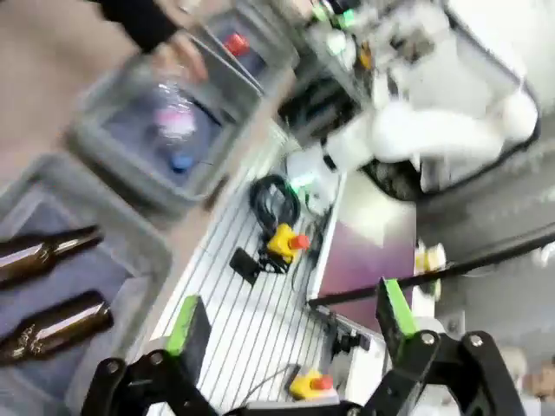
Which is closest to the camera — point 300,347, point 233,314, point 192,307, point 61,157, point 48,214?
point 192,307

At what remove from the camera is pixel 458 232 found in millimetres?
3031

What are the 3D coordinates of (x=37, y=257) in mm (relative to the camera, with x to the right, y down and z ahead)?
(-265, 50, 273)

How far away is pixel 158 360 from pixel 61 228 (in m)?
0.349

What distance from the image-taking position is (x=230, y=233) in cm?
72.9

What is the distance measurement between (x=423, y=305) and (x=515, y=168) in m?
2.613

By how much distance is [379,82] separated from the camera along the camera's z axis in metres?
2.152

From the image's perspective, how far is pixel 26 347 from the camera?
0.778ft

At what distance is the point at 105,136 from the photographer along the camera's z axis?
34.3 cm

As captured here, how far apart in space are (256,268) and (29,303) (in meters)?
0.528

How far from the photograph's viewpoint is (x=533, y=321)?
183.2 centimetres

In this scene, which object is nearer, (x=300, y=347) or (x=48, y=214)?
(x=48, y=214)

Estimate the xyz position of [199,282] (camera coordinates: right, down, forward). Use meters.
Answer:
(-0.161, 0.143, 0.627)

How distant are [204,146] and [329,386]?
0.604 m

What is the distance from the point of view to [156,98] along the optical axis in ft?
1.698

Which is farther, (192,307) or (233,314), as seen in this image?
(233,314)

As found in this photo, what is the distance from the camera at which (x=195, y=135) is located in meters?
0.561
